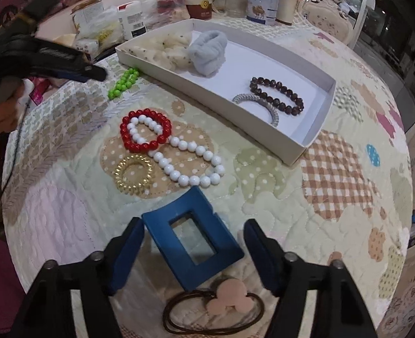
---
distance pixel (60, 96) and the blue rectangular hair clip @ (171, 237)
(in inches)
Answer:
12.9
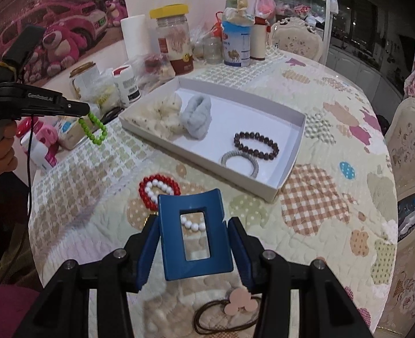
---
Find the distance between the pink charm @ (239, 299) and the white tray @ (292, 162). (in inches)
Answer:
7.6
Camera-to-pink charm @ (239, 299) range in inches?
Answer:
5.9
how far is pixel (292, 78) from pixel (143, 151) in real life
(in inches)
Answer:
20.7
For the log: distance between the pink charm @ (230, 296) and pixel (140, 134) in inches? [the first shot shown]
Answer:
7.1
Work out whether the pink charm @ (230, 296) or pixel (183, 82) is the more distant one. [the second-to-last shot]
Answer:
pixel (183, 82)
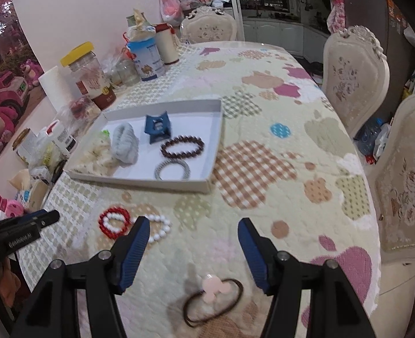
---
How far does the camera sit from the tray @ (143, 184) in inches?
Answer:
10.4
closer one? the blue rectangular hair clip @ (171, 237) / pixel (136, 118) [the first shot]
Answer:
blue rectangular hair clip @ (171, 237)
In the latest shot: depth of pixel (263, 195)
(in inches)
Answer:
9.7
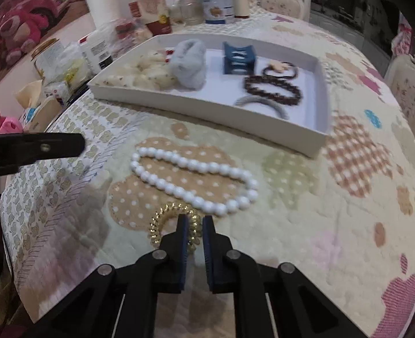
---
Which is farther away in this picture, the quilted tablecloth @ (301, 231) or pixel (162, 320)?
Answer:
quilted tablecloth @ (301, 231)
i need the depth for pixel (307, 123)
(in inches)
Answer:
6.9
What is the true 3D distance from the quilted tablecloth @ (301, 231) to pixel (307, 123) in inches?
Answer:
4.8
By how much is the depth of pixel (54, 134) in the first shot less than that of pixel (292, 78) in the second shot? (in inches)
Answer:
12.4
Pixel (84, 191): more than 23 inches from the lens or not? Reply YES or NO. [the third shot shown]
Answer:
NO.
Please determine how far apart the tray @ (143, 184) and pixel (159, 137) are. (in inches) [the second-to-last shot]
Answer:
4.6
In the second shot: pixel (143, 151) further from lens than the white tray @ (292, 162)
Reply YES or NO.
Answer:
YES.
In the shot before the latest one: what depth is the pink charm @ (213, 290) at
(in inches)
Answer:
6.7
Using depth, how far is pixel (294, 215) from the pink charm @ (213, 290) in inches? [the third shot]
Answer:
5.8
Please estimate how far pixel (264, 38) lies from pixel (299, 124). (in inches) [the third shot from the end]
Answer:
18.6
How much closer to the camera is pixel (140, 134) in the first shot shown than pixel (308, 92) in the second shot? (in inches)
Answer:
10.4
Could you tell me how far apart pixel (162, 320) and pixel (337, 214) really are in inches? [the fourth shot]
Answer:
6.7
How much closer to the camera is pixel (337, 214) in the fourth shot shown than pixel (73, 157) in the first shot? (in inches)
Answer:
1.7
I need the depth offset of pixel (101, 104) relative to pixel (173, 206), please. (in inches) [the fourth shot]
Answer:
3.7
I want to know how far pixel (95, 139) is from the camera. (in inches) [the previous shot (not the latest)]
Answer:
12.8
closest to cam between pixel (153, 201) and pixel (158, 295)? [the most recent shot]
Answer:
pixel (158, 295)
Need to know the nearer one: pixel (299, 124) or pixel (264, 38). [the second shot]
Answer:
pixel (299, 124)
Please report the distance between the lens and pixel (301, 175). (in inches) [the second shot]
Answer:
10.1
